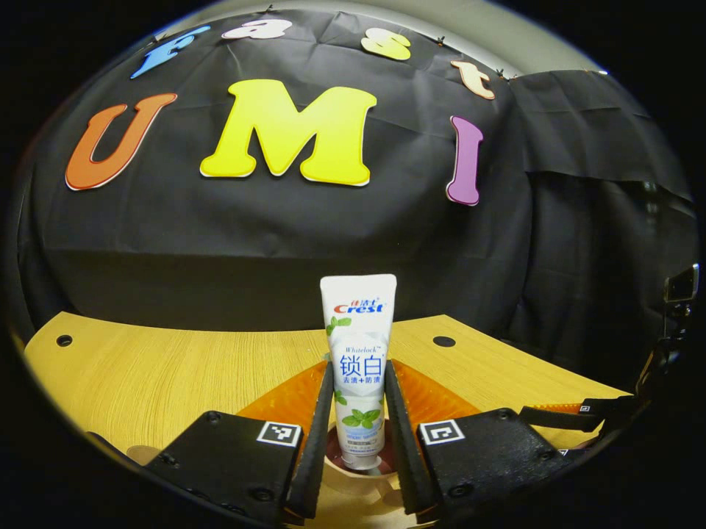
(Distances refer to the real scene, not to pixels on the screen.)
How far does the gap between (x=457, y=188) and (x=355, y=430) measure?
2.102 feet

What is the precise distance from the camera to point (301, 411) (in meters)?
0.078

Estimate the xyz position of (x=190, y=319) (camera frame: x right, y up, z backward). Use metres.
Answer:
(-0.328, -0.122, -0.371)

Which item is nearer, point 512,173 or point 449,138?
point 449,138

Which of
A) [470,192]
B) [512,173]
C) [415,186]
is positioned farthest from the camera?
[512,173]

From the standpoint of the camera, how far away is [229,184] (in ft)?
1.224

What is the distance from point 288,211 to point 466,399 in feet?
1.580

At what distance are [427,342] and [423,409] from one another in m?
0.426

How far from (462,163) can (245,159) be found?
0.558m

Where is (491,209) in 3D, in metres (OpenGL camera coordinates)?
(0.448, 0.208, -0.641)

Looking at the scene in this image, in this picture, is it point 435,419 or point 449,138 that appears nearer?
point 435,419

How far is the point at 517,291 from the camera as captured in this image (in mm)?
790

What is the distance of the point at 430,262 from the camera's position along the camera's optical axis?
57.1 centimetres

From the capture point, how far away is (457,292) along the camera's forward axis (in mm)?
633

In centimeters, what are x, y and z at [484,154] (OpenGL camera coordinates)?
(42.7, 41.5, -59.7)

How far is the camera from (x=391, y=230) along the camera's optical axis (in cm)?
50.7

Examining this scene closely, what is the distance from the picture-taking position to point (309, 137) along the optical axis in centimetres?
41.4

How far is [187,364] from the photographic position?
0.282 m

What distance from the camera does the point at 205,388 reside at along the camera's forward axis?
0.787ft

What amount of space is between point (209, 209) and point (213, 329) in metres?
0.268

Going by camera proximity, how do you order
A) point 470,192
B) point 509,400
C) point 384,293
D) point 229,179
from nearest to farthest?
point 384,293 < point 509,400 < point 229,179 < point 470,192

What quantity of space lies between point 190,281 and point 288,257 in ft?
0.674

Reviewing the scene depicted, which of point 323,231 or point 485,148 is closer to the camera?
point 323,231
